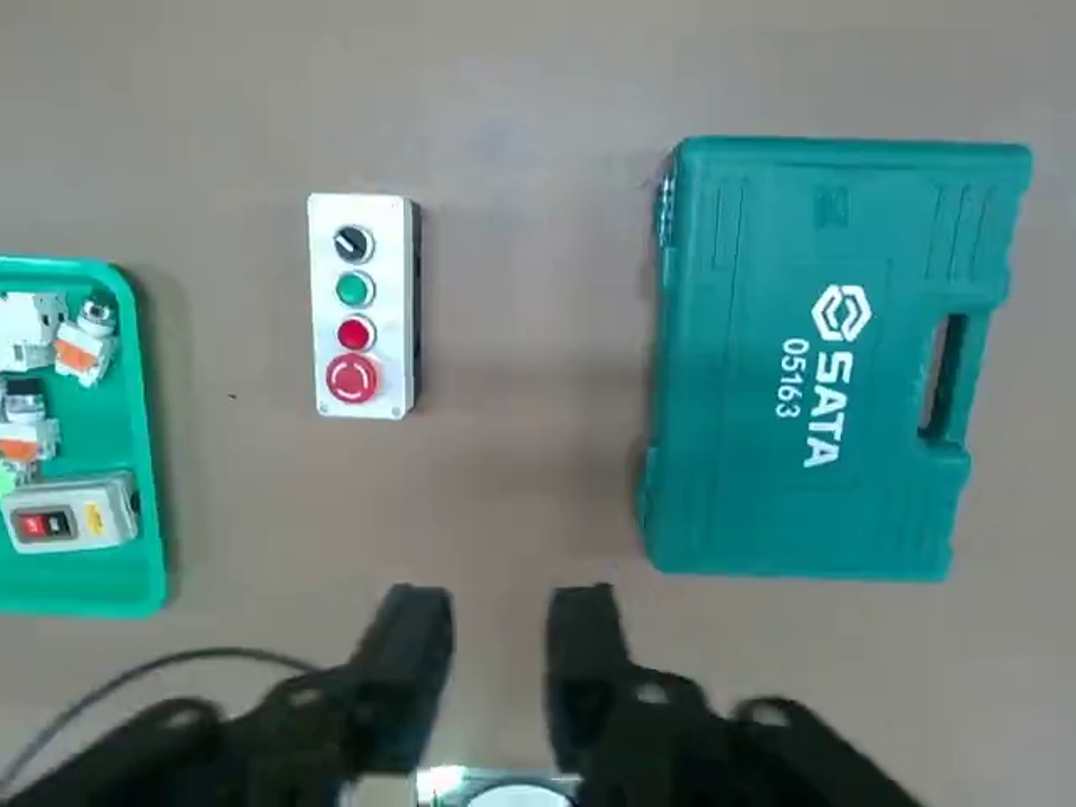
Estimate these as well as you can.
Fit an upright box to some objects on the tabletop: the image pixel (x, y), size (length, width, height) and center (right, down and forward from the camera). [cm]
- green plastic tool case: [826, 308], [33.4, 26.0, 7.4], [22.0, -3.0, 52.6] cm

